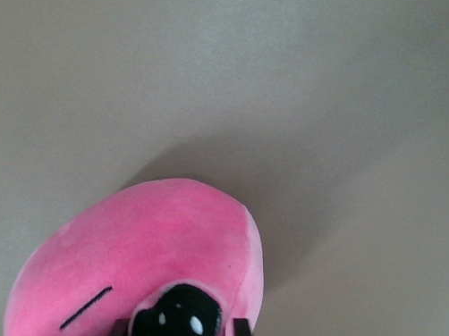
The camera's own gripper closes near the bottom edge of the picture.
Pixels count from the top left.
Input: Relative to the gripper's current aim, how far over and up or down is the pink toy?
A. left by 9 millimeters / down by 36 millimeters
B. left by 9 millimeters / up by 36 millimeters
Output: B
